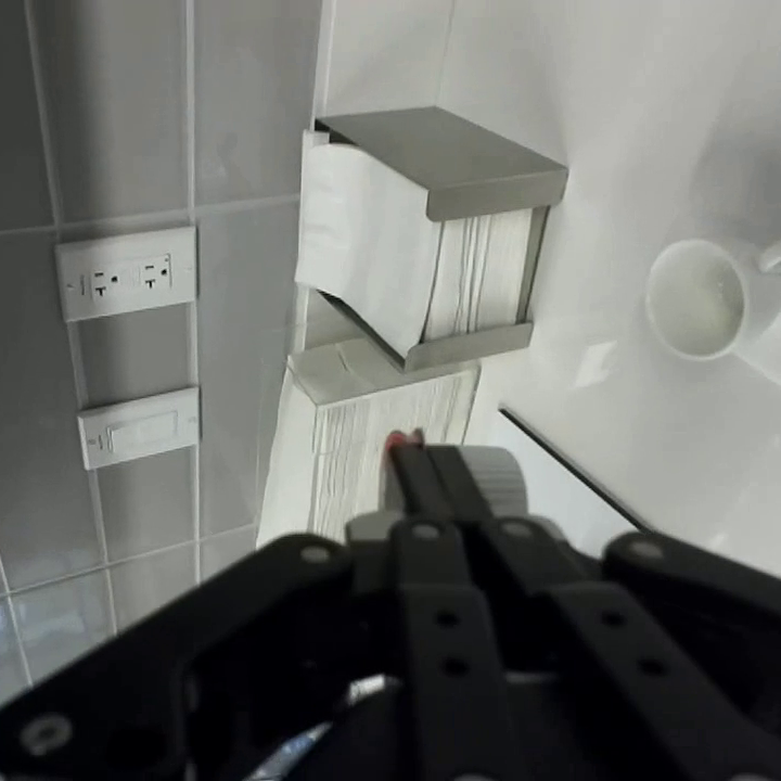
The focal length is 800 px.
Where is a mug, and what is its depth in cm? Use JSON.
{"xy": [717, 283], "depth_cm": 40.3}
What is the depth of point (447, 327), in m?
0.572
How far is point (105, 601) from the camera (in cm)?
87.7
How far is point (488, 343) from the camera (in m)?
0.589
